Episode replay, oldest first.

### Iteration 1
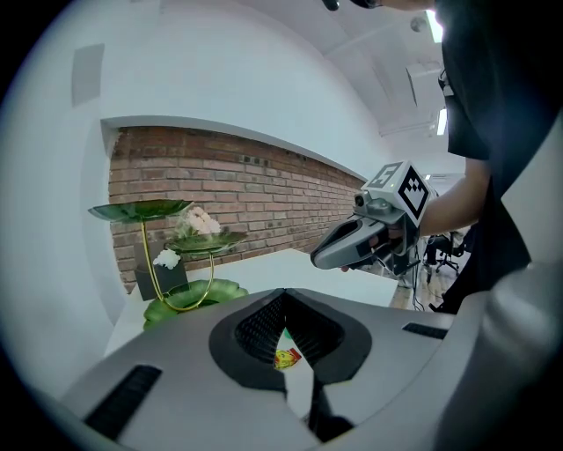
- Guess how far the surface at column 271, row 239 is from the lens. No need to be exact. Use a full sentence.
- The range from the camera to the surface at column 271, row 239 is 882 mm.
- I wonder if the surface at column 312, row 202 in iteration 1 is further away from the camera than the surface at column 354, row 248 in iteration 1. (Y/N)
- Y.
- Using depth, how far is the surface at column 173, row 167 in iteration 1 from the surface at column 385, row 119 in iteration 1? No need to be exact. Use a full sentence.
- The surface at column 385, row 119 in iteration 1 lies at a distance from the surface at column 173, row 167 in iteration 1 of about 4021 mm.

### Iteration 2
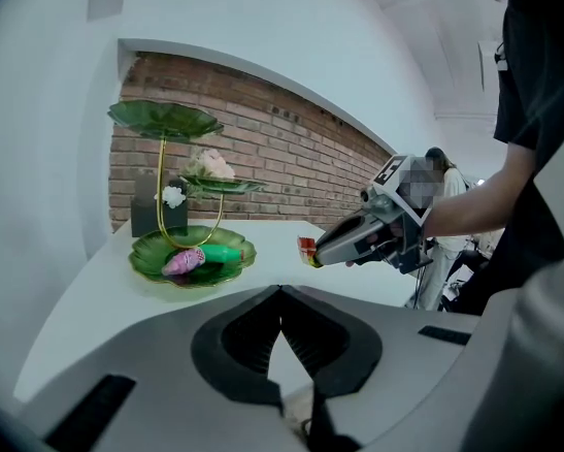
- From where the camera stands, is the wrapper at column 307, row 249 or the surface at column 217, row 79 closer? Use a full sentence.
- The wrapper at column 307, row 249 and the surface at column 217, row 79 differ in depth, and the closer of them is the wrapper at column 307, row 249.
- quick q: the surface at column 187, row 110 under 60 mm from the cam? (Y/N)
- N.
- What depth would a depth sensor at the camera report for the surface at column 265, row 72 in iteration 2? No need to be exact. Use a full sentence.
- The surface at column 265, row 72 in iteration 2 sits 486 mm from the camera.
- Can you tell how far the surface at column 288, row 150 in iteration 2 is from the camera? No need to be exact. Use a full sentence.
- Measured from the camera, the surface at column 288, row 150 in iteration 2 is 789 mm away.
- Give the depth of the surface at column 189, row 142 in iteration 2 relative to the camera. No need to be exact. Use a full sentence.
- Looking through the camera, the surface at column 189, row 142 in iteration 2 is about 542 mm away.
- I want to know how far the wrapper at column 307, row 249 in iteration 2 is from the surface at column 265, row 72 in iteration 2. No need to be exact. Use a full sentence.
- Measured in 3D, the distance from the wrapper at column 307, row 249 in iteration 2 to the surface at column 265, row 72 in iteration 2 is 746 mm.
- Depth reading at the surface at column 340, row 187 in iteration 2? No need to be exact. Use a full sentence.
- The distance between the lens and the surface at column 340, row 187 in iteration 2 is 1091 mm.
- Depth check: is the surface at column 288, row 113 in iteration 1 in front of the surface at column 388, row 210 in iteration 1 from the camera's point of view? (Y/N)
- N.
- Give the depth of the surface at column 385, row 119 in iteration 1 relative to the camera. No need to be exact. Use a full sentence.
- The surface at column 385, row 119 in iteration 1 sits 2142 mm from the camera.
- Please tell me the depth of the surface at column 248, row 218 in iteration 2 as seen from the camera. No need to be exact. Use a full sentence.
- The image puts the surface at column 248, row 218 in iteration 2 at a depth of 805 mm.
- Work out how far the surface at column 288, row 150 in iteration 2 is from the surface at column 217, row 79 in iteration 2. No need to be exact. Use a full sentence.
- Going straight from the surface at column 288, row 150 in iteration 2 to the surface at column 217, row 79 in iteration 2 covers 500 mm.
